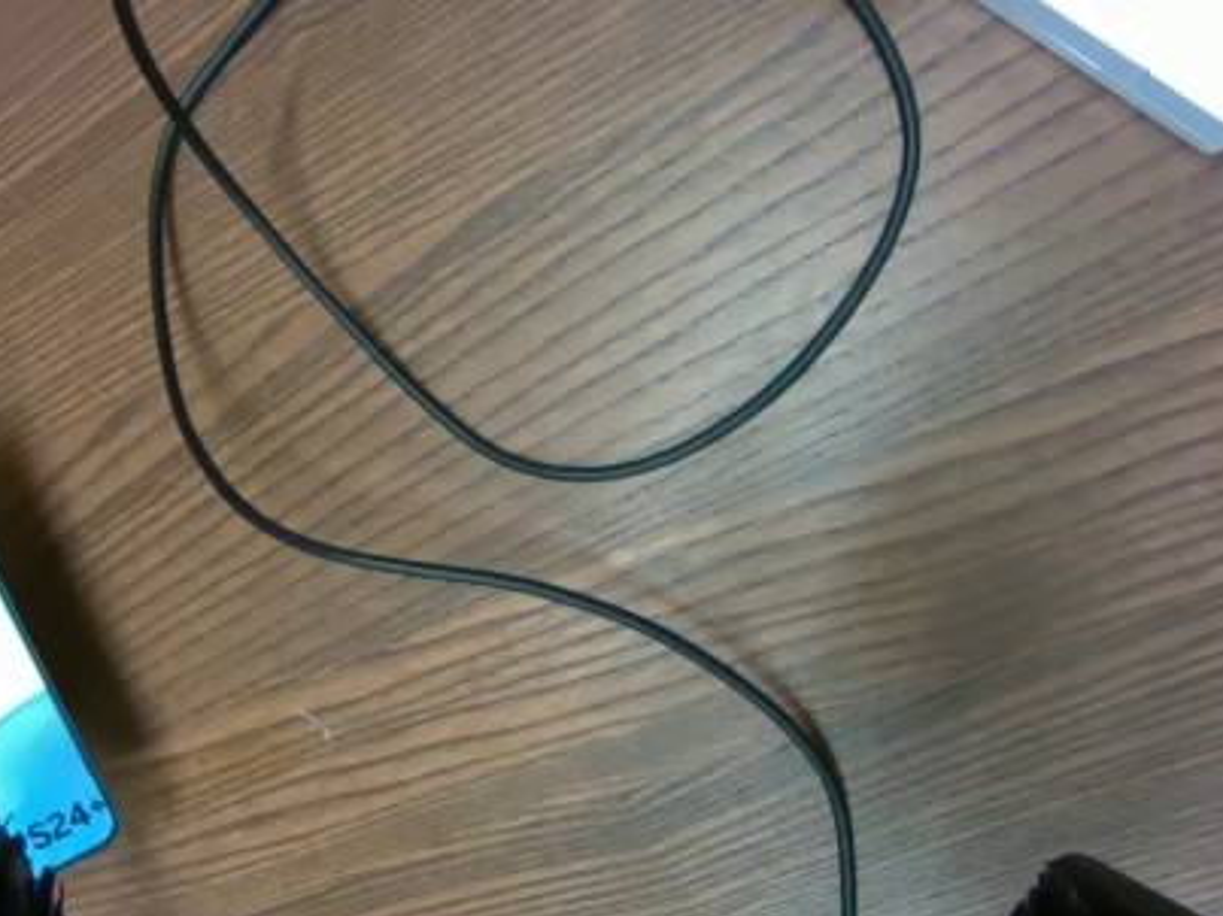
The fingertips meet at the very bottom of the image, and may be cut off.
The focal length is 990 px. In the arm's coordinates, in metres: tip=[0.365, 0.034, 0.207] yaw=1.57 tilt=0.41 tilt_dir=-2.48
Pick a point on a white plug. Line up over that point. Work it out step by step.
White plug: pixel (1212, 62)
Going straight down, the gripper lands at: (745, 585)
Gap right in the picture ≈ 0.110 m
Gap up in the picture ≈ 0.135 m
Picture right, in the arm's axes = (cos(yaw), sin(yaw)) = (cos(1.57), sin(1.57)) = (0.001, 1.000)
Picture up, in the arm's axes = (-sin(yaw), cos(yaw)) = (-1.000, 0.001)
Move = gap right · picture right + gap up · picture up = 0.110 · (0.001, 1.000) + 0.135 · (-1.000, 0.001) = (-0.135, 0.110) m
Target = tip + move = (0.365, 0.034) + (-0.135, 0.110) = (0.230, 0.144) m
Distance to move = √((-0.135)² + 0.110²) = 0.174 m
Lined up before moving (within 0.02 m)? 0.174 ≥ 0.02, so no
